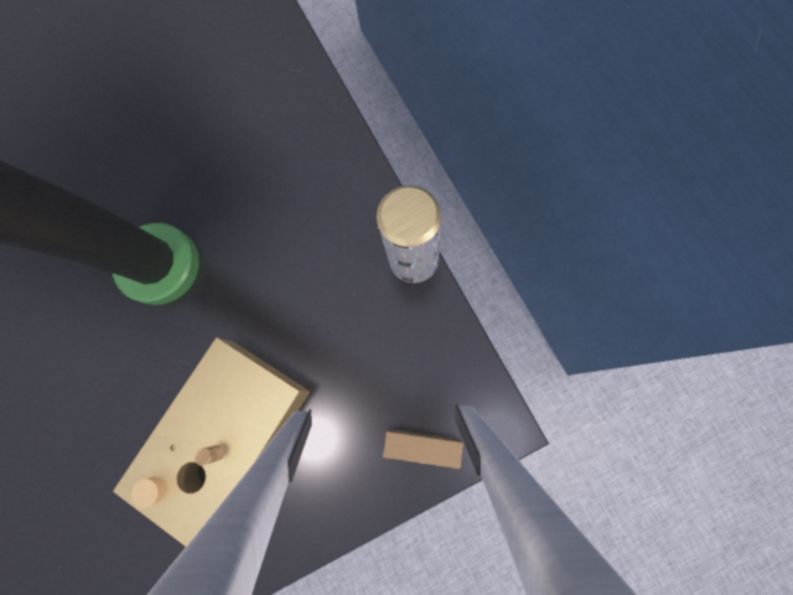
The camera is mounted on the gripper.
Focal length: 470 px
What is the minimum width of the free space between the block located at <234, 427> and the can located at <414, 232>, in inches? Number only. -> 6
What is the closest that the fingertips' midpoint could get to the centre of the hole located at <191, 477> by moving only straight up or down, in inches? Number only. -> 9
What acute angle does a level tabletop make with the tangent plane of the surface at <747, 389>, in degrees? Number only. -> 0
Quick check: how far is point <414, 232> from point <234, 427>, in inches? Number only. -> 10
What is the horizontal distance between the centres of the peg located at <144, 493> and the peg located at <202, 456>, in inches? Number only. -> 3
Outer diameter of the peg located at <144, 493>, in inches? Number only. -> 1
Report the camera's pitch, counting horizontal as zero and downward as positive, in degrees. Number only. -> 77
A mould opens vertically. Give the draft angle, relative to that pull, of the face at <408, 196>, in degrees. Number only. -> 90
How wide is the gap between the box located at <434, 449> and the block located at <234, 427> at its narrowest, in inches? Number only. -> 4
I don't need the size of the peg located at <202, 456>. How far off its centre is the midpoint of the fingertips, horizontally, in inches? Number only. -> 7
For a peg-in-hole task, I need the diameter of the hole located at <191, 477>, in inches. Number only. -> 1
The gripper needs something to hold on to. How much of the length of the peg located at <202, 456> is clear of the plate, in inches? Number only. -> 1
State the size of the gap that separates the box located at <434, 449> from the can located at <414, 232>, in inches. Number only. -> 6
